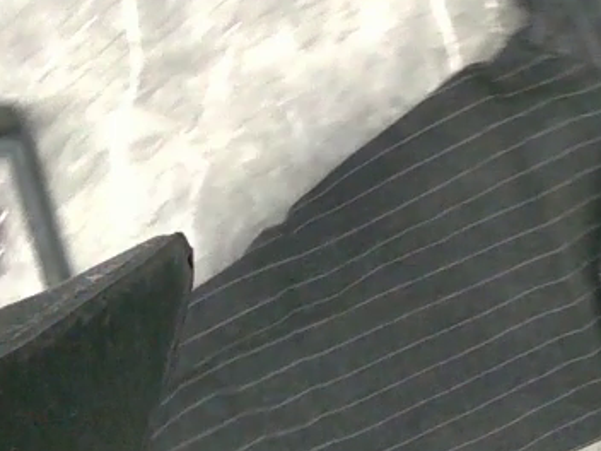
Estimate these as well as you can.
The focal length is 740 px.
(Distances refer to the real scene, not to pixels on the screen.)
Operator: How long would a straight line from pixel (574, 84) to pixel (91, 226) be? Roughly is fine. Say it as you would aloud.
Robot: Twenty centimetres
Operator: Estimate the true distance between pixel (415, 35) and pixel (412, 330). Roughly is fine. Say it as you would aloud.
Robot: Twelve centimetres
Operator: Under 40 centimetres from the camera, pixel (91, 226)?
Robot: Yes
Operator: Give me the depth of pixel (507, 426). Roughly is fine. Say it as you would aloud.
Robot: Thirty centimetres
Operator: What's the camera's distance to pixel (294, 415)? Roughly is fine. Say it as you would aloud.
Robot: Thirty centimetres
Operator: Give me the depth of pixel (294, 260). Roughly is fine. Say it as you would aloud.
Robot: Twenty-eight centimetres
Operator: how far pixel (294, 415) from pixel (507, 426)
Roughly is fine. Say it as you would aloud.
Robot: Nine centimetres
